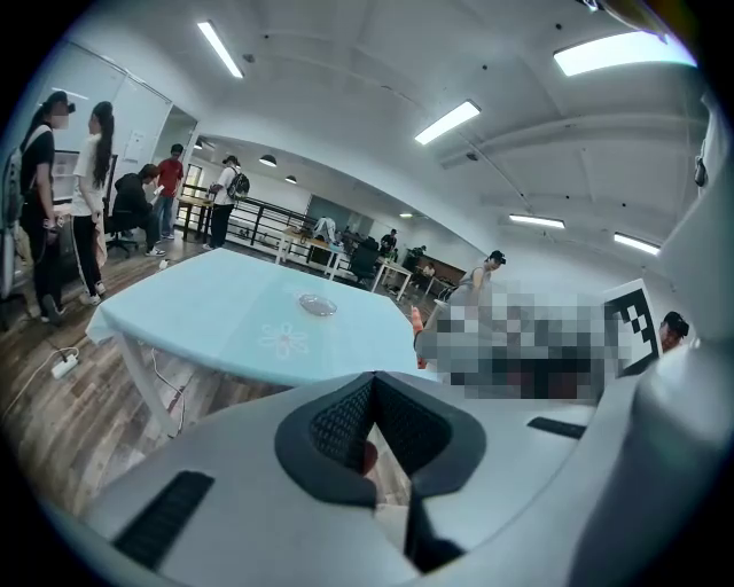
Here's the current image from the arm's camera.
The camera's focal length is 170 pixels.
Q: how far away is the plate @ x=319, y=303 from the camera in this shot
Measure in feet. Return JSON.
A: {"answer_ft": 2.4}
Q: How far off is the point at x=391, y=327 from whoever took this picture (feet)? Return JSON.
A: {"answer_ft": 2.7}
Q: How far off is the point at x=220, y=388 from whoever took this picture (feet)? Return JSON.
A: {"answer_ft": 2.5}
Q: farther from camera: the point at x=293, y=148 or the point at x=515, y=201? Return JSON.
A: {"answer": "point at x=515, y=201"}
